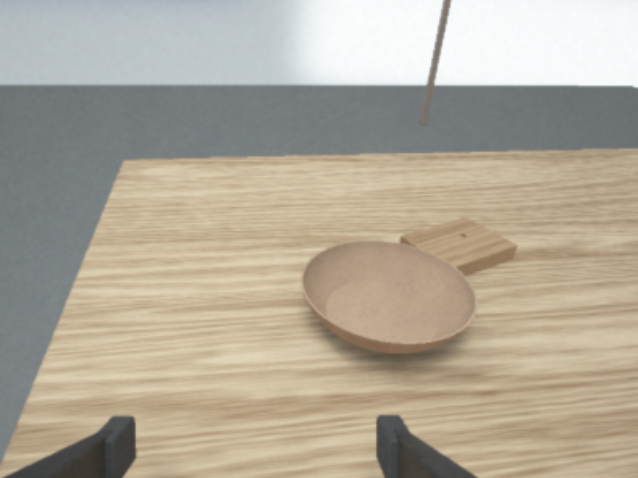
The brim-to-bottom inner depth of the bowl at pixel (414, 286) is 2 cm.
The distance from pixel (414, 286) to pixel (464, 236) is 7 cm.
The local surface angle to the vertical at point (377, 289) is 90 degrees.
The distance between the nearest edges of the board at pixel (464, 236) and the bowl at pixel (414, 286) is 2 cm.
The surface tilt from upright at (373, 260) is 38 degrees.
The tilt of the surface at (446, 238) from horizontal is 0 degrees.
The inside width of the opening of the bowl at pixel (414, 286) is 9 cm.
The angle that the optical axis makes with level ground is 30 degrees.
